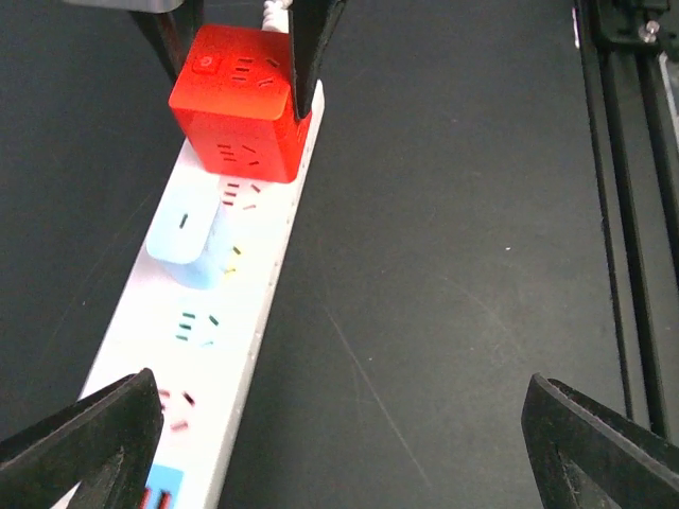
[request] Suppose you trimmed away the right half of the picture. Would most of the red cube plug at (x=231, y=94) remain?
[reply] yes
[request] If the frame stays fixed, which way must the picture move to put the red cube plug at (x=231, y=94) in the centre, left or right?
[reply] right
